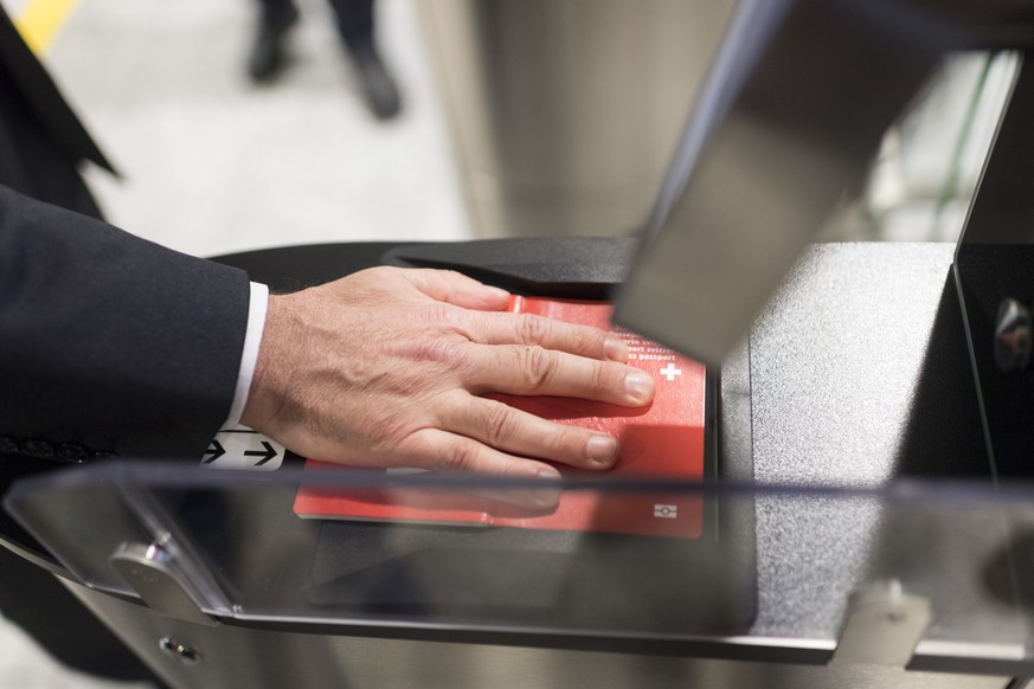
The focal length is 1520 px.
The overall length of the passport cover at 578,509 works out to 17.5 centimetres.
Between the passport cover at 578,509 and the white shirt cuff at 249,351, the object deeper in the scene is the white shirt cuff.
The breadth of the passport cover at 578,509 is about 10.1 centimetres.
